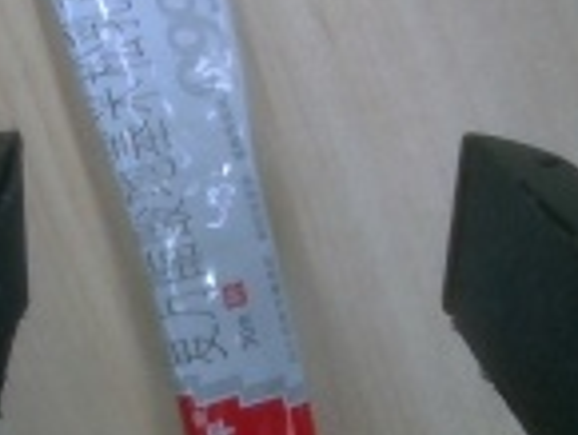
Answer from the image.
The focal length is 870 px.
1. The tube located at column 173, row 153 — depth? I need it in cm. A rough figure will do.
Approximately 14 cm.
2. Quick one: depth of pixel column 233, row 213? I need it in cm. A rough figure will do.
It's 14 cm away.
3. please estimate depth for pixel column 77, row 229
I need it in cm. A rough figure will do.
That's 14 cm.
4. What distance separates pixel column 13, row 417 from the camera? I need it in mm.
Around 143 mm.
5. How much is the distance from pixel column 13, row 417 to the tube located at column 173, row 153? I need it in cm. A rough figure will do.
approx 5 cm
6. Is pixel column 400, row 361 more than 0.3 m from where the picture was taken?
No.
